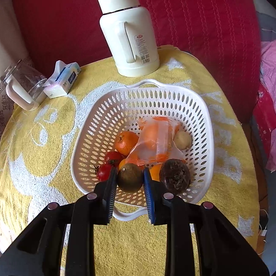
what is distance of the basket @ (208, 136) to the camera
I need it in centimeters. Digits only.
13.4

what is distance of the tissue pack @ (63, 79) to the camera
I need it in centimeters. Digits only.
32.4

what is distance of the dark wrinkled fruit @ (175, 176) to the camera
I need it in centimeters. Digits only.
13.2

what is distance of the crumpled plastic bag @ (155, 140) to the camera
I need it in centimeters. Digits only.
16.4

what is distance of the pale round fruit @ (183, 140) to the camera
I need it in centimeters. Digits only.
17.0

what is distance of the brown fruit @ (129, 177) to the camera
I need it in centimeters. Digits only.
10.9

